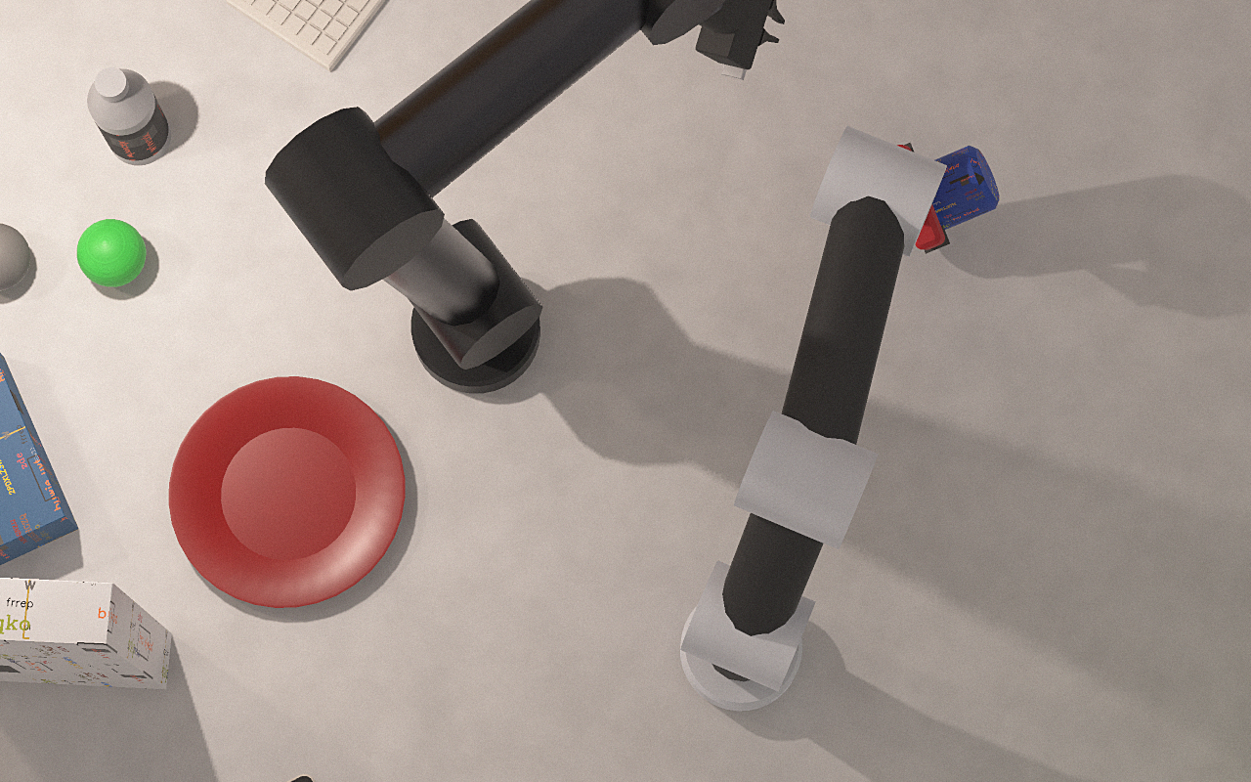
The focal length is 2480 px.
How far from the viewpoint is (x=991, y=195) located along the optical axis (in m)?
2.34

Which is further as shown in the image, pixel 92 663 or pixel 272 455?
pixel 272 455

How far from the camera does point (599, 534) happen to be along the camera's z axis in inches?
94.14

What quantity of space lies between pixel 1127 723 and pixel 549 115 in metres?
0.82

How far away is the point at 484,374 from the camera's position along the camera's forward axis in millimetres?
2394

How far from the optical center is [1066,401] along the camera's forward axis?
242.4 centimetres

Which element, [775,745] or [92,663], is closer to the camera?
[92,663]

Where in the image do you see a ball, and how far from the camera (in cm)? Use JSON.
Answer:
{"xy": [110, 252], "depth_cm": 239.3}

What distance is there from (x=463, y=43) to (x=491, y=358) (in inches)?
14.50

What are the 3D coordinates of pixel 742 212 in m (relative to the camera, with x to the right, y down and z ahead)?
(0.116, -0.178, 2.472)

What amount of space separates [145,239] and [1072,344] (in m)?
0.92

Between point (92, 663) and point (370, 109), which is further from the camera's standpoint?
point (370, 109)

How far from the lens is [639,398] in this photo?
2.42m

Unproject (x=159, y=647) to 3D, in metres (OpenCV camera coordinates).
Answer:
(-0.434, 0.239, 2.311)

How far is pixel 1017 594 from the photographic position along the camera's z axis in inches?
93.58

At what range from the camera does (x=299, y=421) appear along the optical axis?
2412mm

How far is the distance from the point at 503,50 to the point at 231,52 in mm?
660

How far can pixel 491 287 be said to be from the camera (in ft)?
7.34
